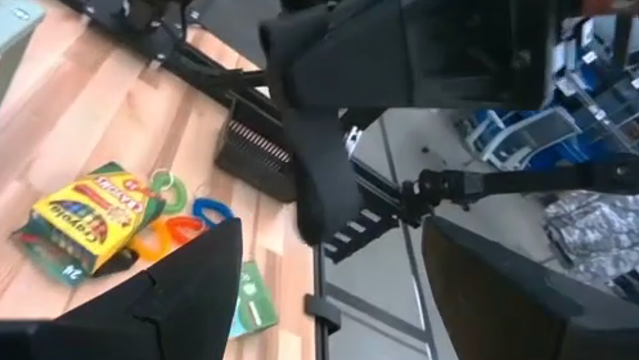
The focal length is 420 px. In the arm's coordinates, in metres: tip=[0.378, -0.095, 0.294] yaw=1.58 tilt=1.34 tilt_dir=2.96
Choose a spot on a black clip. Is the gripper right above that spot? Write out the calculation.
Black clip: pixel (320, 309)
Spot straight below the gripper: below the image
Gap right in the image ≈ 0.255 m
Gap up in the image ≈ 0.231 m
Image right, in the arm's axes = (cos(yaw), sin(yaw)) = (cos(1.58), sin(1.58)) = (-0.009, 1.000)
Image up, in the arm's axes = (-sin(yaw), cos(yaw)) = (-1.000, -0.009)
Move = gap right × image right + gap up × image up = 0.255 × (-0.009, 1.000) + 0.231 × (-1.000, -0.009) = (-0.233, 0.253) m
New position = tip + move = (0.378, -0.095) + (-0.233, 0.253) = (0.145, 0.158) m
Distance to move = √((-0.233)² + 0.253²) = 0.344 m
Lined up (within 0.02 m)? 0.344 ≥ 0.02, so no
